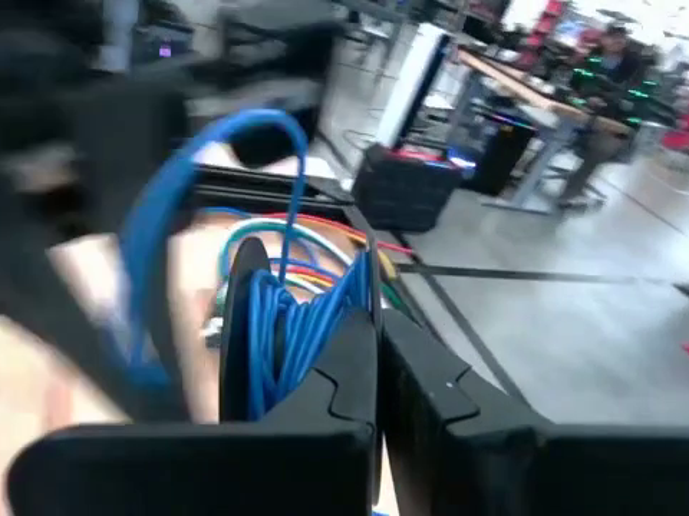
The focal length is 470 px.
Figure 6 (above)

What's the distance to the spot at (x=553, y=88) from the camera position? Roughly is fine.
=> Approximately 3.0m.
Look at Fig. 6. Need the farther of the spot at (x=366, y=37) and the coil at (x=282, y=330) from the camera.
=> The spot at (x=366, y=37).
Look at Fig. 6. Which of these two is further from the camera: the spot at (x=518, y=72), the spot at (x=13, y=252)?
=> The spot at (x=518, y=72).
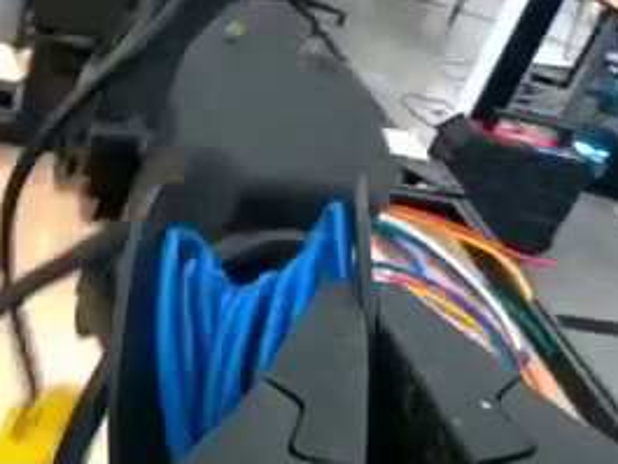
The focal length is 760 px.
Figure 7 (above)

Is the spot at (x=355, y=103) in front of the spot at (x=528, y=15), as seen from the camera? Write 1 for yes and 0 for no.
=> 1
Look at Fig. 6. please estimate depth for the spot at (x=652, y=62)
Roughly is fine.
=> Approximately 2.9m.
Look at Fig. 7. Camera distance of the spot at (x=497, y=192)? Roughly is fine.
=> Approximately 2.3m.
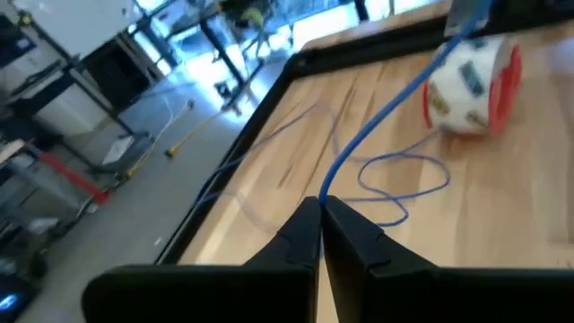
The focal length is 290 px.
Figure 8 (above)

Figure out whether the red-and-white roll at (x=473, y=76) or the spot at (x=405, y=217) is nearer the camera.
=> The red-and-white roll at (x=473, y=76).
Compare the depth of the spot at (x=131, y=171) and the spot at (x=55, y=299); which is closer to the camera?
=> The spot at (x=55, y=299).
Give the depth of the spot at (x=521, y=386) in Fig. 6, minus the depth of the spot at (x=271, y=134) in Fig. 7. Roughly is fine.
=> 1.5m.
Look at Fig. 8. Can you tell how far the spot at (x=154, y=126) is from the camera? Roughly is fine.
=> Approximately 3.3m.
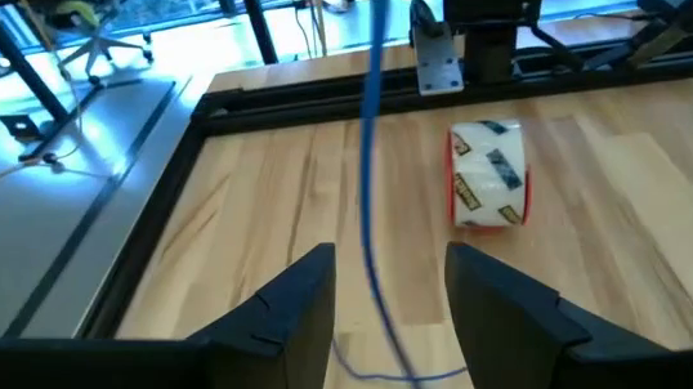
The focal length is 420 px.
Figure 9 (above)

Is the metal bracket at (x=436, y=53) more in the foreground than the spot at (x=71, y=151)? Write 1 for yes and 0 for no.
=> 1
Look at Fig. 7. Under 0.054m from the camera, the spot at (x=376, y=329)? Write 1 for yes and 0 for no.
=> 0
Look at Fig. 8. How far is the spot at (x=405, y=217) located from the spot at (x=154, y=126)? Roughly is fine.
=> Approximately 3.5m.
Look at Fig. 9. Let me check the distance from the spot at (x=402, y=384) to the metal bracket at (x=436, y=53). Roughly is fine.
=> Approximately 0.4m.
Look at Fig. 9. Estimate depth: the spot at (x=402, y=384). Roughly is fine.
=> Approximately 0.3m.
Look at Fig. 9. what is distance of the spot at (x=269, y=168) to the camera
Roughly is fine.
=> Approximately 0.5m.
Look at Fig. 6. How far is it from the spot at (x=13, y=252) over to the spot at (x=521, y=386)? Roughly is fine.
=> Approximately 1.8m.
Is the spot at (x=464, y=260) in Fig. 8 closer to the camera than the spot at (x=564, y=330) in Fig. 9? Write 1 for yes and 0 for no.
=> 0
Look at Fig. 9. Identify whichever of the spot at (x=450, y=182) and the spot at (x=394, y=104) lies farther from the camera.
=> The spot at (x=394, y=104).
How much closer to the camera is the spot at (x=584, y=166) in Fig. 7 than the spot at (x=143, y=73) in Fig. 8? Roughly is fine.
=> 1.7m.
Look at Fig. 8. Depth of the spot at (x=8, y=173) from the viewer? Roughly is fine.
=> Approximately 2.3m.
